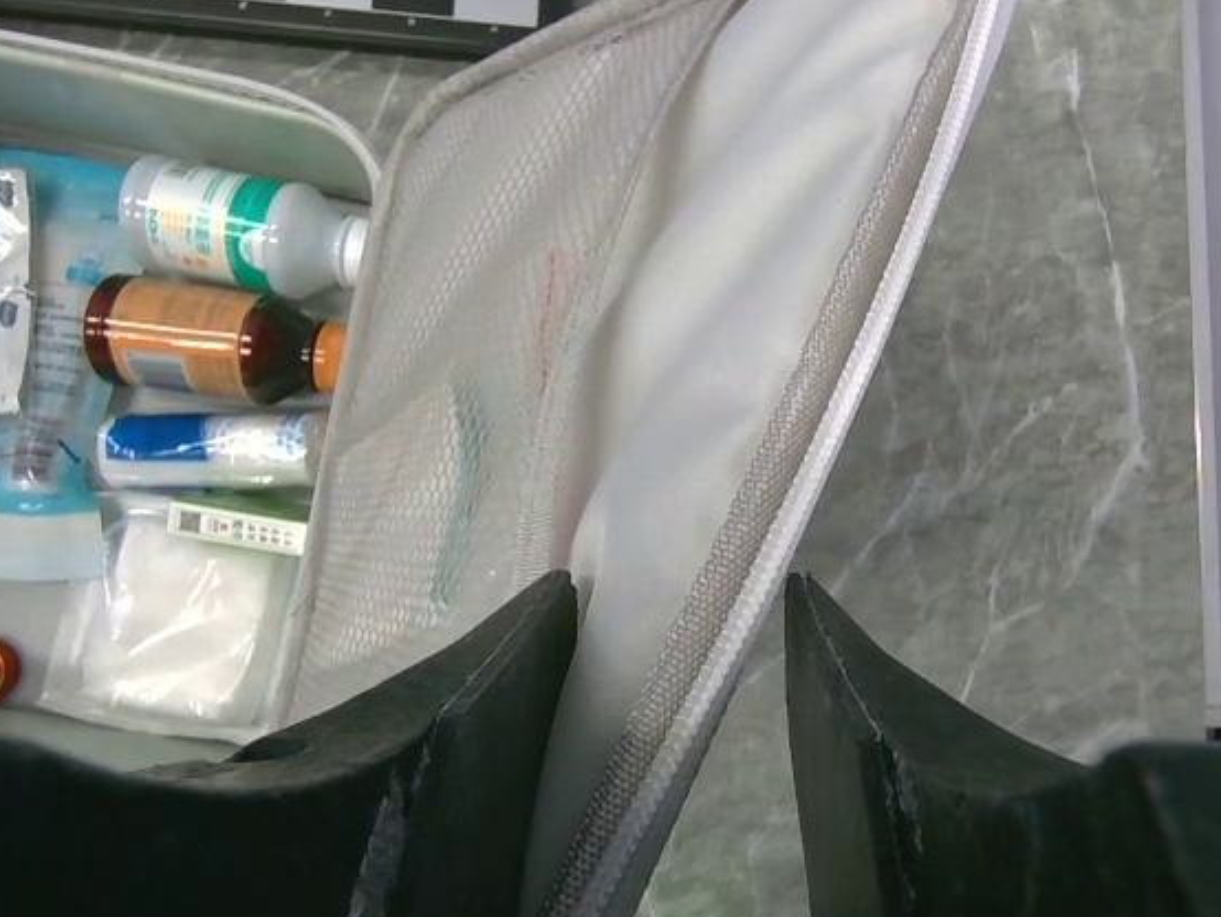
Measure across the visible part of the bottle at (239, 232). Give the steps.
True span ≈ 4.2 cm
Edges: (230, 284), (250, 178)
Apparent span = √((250 − 230)² + (284 − 178)²) = 108 px
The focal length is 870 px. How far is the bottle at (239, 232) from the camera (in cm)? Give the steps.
Depth = focal length × true span / apparent span = 870 × 4.2 / 108 = 33.8 cm
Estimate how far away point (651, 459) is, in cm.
15.3
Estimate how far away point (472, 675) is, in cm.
9.6
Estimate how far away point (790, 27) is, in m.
0.17
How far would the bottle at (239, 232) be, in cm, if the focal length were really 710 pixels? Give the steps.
Depth = focal length × true span / apparent span = 710 × 4.2 / 108 = 27.6 cm
